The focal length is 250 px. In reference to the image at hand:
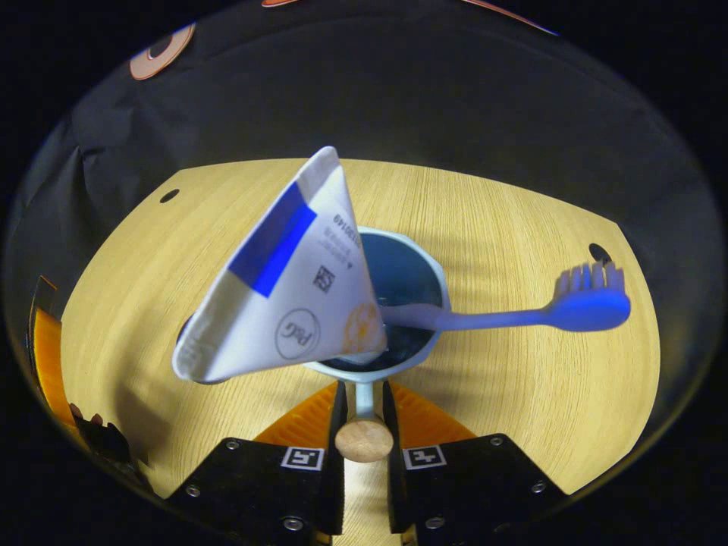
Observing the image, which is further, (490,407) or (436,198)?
(436,198)

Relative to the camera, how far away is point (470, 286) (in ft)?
0.73

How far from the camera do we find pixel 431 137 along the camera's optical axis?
0.32 meters

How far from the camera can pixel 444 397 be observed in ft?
0.53

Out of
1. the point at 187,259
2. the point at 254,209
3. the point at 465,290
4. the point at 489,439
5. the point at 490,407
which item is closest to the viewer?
the point at 489,439

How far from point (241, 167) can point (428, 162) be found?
0.38m

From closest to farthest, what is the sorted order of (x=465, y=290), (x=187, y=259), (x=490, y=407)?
1. (x=490, y=407)
2. (x=465, y=290)
3. (x=187, y=259)

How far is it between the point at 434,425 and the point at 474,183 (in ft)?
1.27

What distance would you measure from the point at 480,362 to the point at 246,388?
0.657 ft

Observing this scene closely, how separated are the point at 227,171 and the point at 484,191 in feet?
1.69

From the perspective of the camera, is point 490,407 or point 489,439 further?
point 490,407

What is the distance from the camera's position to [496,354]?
18.0 cm

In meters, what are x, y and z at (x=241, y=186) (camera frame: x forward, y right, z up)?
(0.371, -0.218, 0.177)

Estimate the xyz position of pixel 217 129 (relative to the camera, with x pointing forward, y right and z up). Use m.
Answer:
(0.375, -0.322, 0.367)

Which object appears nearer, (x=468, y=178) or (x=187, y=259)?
(x=187, y=259)

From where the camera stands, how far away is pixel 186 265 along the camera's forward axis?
253 mm

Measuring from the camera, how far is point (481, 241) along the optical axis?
0.860 ft

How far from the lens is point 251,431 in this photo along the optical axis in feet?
0.46

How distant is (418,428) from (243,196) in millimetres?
409

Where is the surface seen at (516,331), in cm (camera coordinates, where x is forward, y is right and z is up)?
(19.0, 14.4, -6.1)

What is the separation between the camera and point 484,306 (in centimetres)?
20.5

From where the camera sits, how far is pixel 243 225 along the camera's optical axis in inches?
11.55

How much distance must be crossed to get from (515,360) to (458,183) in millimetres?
301
